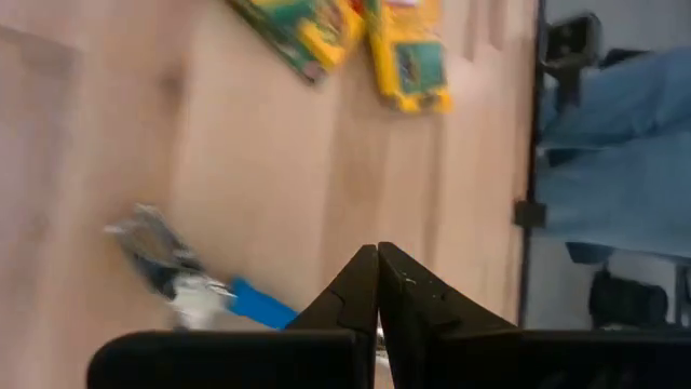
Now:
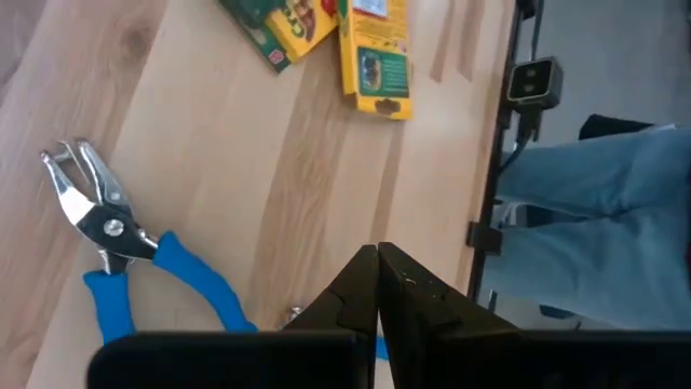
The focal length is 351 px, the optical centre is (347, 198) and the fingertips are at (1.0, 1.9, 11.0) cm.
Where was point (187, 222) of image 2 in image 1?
[251, 256]
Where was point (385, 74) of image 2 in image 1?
[422, 66]
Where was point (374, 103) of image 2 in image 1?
[415, 101]
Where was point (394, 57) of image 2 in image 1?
[429, 46]
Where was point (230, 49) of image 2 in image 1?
[266, 71]
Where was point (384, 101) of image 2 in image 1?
[425, 97]
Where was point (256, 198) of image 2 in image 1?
[311, 220]
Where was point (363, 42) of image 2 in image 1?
[396, 37]
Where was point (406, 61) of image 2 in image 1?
[440, 47]
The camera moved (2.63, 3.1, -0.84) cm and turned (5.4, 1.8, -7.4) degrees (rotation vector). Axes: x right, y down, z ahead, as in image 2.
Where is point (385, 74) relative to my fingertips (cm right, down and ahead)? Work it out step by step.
Match in image 1: (422, 66)
Lens distortion: small
Without the rotation = (422, 66) rotated by (-5.4, -1.8, 7.4) degrees = (422, 113)
Disparity in y = 113 − 74 = 39 px
Pixels from centre = 113 − 198 = -85 px
Depth = (focal length × move down − pixels from centre × move ahead) / disparity = (351 × 3.1 − (-85) × (-0.84)) / 39 = (1088.1 − 71.4) / 39 = 1016.7 / 39 = 26.1 cm
Right of the camera = (x − centre x) × depth / focal length = (385 − 347) × 26.1 / 351 = 2.8 cm
Down from the camera = (y − centre y) × depth / focal length = (74 − 198) × 26.1 / 351 = -9.2 cm
From the fingertips = (right, down, depth) − fingertips = (2.8, -9.2, 26.1) − (1.0, 1.9, 11.0) = (1.8, -11.1, 15.1) cm
Is that point where the fingertips would close? no
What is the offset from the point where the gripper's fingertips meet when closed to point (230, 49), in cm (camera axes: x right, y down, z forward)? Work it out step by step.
Match in image 1: (266, 71)
Lens distortion: small
Without the rotation = (266, 71) rotated by (-5.4, -1.8, 7.4) degrees = (272, 97)
Disparity in y = 97 − 49 = 48 px
Pixels from centre = 97 − 198 = -101 px
Depth = (focal length × move down − pixels from centre × move ahead) / disparity = (351 × 3.1 − (-101) × (-0.84)) / 48 = (1088.1 − 84.84) / 48 = 1003.26 / 48 = 20.9 cm
Right of the camera = (x − centre x) × depth / focal length = (230 − 347) × 20.9 / 351 = -7.0 cm
Down from the camera = (y − centre y) × depth / focal length = (49 − 198) × 20.9 / 351 = -8.9 cm
From the fingertips = (right, down, depth) − fingertips = (-7.0, -8.9, 20.9) − (1.0, 1.9, 11.0) = (-8.0, -10.8, 9.9) cm
Is that point where the fingertips would close? no
